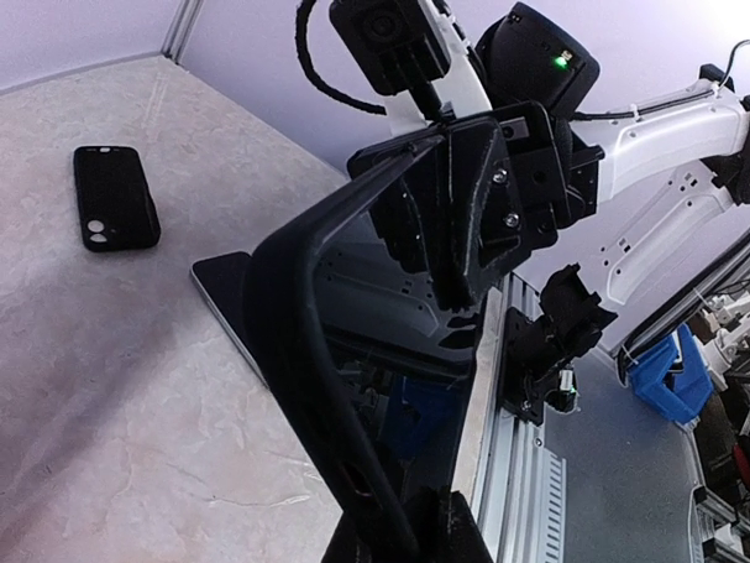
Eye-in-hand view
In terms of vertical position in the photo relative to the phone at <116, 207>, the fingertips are further down.
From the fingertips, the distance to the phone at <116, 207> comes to 39.4 cm.
